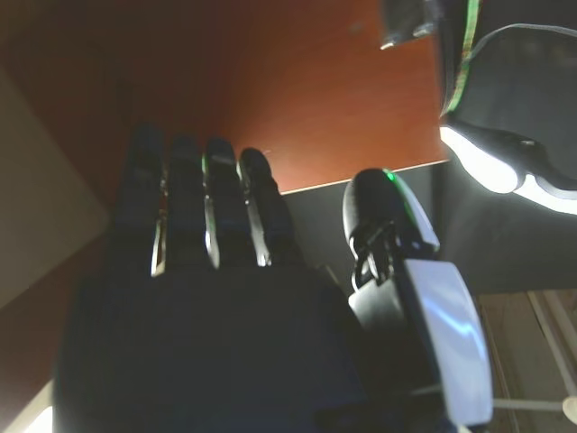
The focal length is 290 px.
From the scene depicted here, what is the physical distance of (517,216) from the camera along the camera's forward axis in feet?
2.41

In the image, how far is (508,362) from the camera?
66.33 inches

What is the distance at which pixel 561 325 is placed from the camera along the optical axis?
1461mm

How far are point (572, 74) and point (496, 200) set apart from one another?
1.015 feet

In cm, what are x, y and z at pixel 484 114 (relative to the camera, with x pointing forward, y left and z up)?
(65.6, -45.9, 28.0)

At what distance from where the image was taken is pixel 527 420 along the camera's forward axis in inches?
53.68

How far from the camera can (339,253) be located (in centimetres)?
92.3

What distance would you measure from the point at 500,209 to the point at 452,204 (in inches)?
4.82

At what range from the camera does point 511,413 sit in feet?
4.63

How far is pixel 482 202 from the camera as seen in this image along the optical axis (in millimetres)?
746

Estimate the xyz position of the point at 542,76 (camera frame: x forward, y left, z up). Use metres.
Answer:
(0.583, -0.546, 0.338)

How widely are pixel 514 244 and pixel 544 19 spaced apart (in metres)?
0.54

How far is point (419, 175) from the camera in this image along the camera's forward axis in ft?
2.47

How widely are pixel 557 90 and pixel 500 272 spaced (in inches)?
19.54

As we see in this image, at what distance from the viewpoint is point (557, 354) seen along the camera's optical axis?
132.8 centimetres

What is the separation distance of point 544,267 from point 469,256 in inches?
8.02

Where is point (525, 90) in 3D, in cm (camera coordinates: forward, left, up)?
(60.8, -52.5, 31.7)
